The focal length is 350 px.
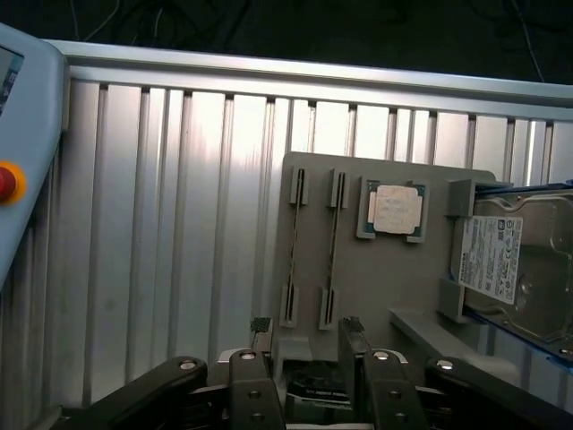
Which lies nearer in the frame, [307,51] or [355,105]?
[355,105]

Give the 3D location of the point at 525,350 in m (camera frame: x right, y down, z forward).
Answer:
(0.246, 0.135, 0.358)

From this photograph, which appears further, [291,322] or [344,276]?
[344,276]

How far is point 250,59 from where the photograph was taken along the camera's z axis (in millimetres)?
337

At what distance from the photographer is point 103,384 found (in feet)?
1.111

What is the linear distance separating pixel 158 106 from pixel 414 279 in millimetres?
296

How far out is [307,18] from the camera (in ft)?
3.741

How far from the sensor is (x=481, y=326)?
13.99 inches

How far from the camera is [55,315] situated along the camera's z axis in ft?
1.100

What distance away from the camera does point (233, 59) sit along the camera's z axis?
13.21 inches

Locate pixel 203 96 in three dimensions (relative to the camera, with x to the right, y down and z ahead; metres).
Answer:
(-0.079, -0.118, 0.338)

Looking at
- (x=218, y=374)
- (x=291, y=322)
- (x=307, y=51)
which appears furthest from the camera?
(x=307, y=51)

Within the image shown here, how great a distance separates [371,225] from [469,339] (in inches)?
6.12

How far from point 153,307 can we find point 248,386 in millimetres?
282

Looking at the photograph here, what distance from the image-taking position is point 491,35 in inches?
46.64

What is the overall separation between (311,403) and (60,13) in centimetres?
143.3

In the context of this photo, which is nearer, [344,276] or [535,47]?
[344,276]

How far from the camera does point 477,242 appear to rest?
29.2 centimetres

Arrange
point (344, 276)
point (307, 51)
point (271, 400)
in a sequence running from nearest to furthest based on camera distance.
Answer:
1. point (271, 400)
2. point (344, 276)
3. point (307, 51)

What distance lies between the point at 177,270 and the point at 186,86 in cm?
17.7

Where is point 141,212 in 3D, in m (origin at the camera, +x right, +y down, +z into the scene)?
(-0.138, -0.006, 0.337)

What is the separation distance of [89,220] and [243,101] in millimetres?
187

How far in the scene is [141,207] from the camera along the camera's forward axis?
338 millimetres
